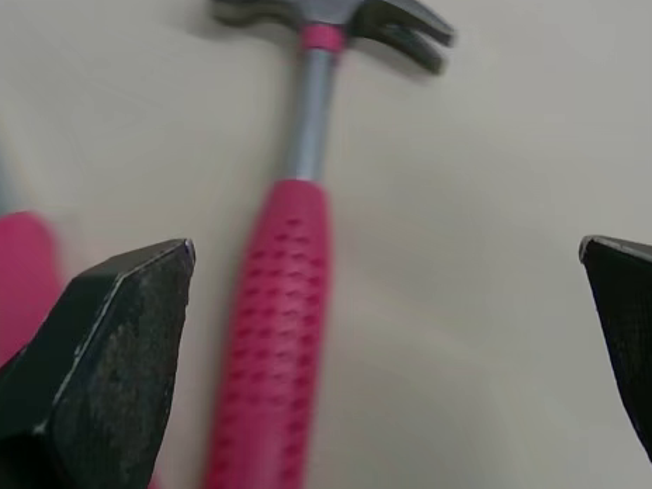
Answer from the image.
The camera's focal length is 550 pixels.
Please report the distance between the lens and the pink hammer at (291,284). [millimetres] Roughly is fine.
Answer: 134 mm.
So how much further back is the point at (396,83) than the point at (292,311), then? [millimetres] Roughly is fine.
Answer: 52 mm.
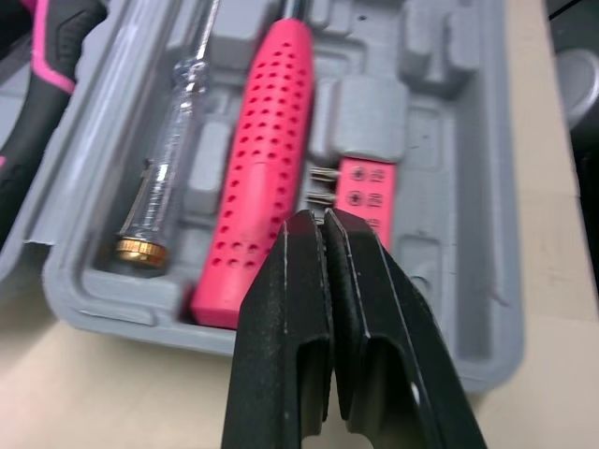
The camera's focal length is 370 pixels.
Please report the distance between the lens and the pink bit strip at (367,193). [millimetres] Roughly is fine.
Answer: 109 mm.
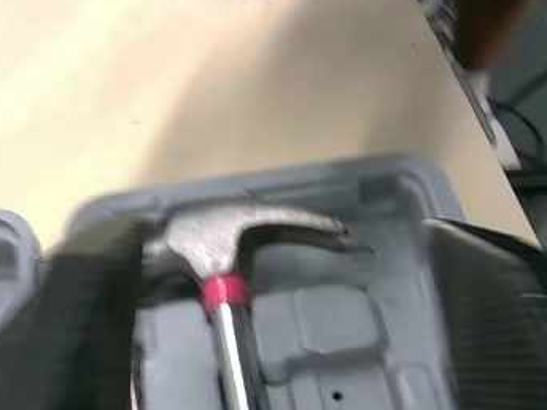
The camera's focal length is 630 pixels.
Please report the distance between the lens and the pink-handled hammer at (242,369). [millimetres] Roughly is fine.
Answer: 168 mm.
